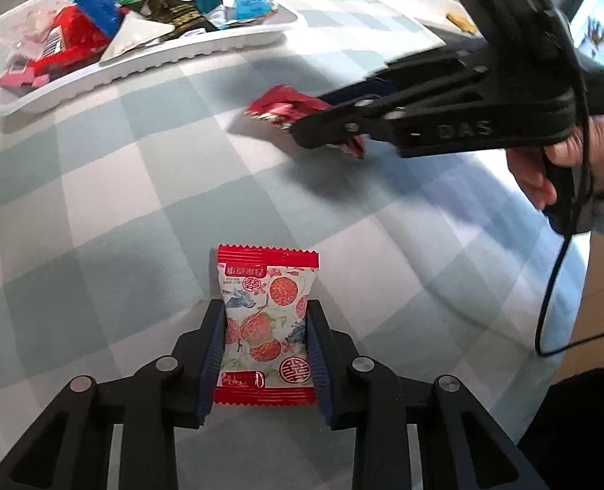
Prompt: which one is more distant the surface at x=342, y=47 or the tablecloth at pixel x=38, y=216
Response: surface at x=342, y=47

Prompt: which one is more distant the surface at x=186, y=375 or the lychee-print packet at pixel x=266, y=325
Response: lychee-print packet at pixel x=266, y=325

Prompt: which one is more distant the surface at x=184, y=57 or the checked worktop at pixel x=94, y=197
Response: surface at x=184, y=57

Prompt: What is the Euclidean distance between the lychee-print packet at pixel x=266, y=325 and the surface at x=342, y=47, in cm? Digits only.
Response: 28.9

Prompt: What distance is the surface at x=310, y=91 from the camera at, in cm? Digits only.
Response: 20.9

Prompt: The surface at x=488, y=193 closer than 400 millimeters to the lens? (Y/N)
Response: Y

